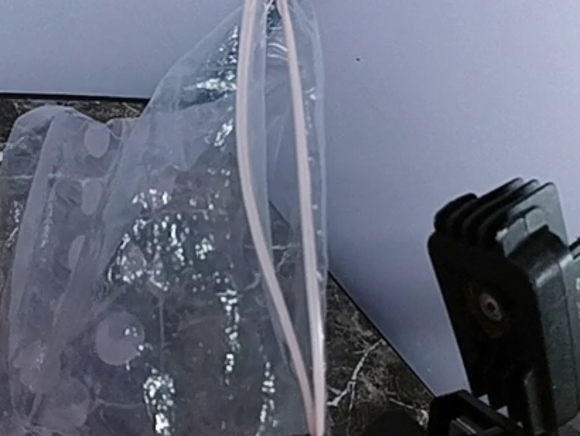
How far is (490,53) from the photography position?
0.582 meters

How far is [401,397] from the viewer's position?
56.6cm

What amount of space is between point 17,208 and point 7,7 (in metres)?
0.244

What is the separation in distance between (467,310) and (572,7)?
0.584m

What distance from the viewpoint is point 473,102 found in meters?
0.605

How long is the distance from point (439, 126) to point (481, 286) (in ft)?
1.889

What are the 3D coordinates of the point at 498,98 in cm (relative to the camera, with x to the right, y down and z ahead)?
(27.4, -15.6, 58.5)

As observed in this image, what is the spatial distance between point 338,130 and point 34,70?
44.2 cm

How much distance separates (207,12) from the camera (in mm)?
670

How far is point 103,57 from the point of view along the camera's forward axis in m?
0.603

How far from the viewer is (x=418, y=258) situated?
2.216 ft

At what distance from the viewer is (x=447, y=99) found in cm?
62.4

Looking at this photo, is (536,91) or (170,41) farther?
(170,41)

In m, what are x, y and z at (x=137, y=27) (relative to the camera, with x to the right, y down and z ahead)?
(-0.209, -0.256, 0.604)

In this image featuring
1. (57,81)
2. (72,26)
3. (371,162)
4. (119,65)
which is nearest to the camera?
(72,26)

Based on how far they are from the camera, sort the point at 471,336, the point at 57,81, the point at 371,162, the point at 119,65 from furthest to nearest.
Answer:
the point at 371,162, the point at 119,65, the point at 57,81, the point at 471,336

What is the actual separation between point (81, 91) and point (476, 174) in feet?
1.816

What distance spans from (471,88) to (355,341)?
1.202 ft

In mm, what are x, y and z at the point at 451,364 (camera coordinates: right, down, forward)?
(235, 216, 663)

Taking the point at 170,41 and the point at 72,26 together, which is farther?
the point at 170,41

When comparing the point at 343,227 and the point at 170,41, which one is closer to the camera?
the point at 170,41

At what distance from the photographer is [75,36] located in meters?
0.543

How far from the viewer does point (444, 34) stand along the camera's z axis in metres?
0.613
